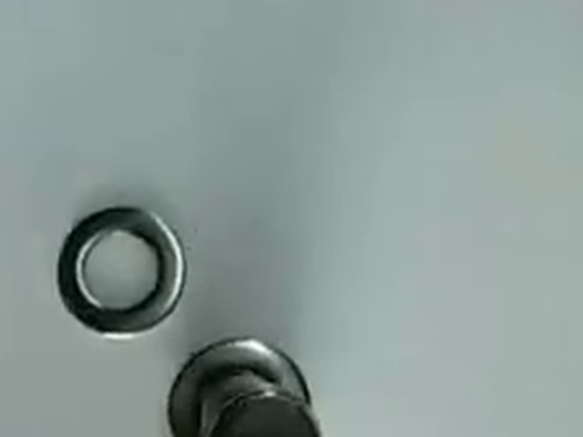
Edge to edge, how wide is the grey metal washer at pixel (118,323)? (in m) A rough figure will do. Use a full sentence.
From the image, the width of the grey metal washer at pixel (118,323) is estimated at 0.04 m.
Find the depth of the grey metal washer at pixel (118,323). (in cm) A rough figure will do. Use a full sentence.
The estimated depth of the grey metal washer at pixel (118,323) from the camera is 15 cm.
